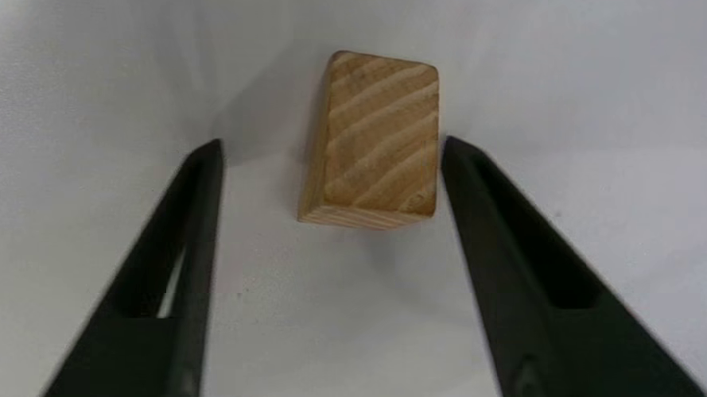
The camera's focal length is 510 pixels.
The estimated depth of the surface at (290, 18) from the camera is 10.9 centimetres.
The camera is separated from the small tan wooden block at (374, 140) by 11.2 centimetres.
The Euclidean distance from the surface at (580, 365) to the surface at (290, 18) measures 8.4 centimetres.
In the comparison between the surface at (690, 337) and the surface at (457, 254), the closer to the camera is the surface at (457, 254).
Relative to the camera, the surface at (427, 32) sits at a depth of 11.5 centimetres.
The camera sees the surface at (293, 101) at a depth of 12.0 centimetres.
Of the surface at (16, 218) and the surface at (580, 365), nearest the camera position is the surface at (580, 365).
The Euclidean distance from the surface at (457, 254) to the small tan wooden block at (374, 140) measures 5.8 centimetres.
